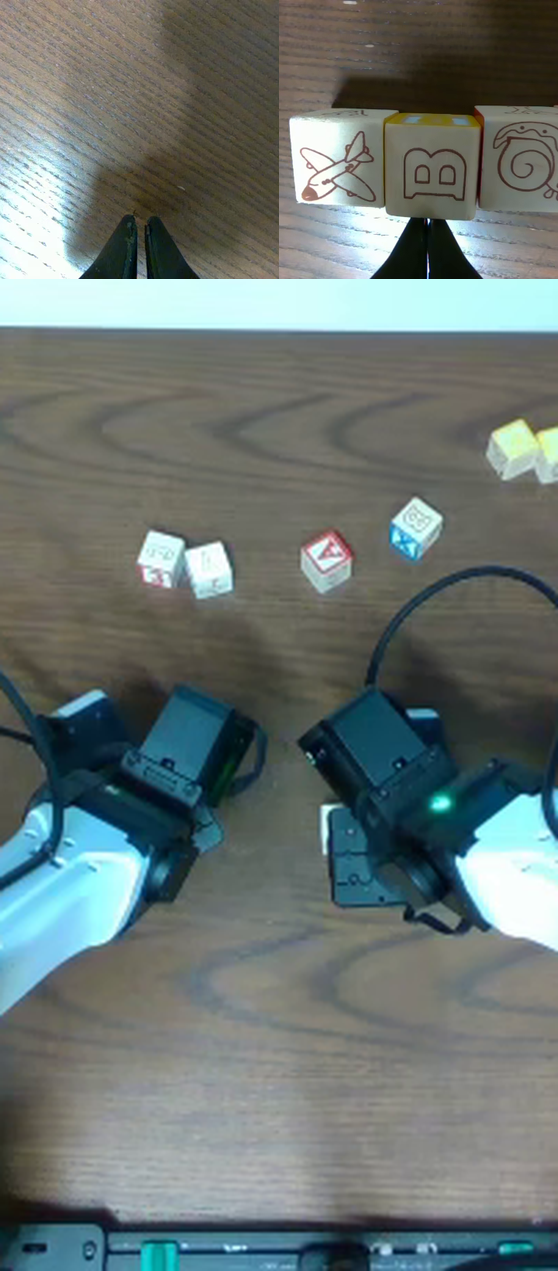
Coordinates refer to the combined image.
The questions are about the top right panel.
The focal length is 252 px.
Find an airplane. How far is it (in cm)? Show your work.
Position in the image: (338, 159)
Edges: (291, 153), (382, 158)
Size in pixels = √((382 - 291)² + (158 - 153)²) = 91 px
Real size ≈ 2.9 cm
Distance = focal length × real size / size in pixels = 252 × 2.9 / 91 = 8.0 cm
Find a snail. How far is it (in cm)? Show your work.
Position in the image: (533, 159)
Edges: (528, 122), (537, 189)
Size in pixels = √((537 - 528)² + (189 - 122)²) = 68 px
Real size ≈ 2.1 cm
Distance = focal length × real size / size in pixels = 252 × 2.1 / 68 = 7.8 cm
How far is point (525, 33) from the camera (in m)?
0.09
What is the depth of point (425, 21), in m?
0.10
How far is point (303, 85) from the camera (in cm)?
10.5
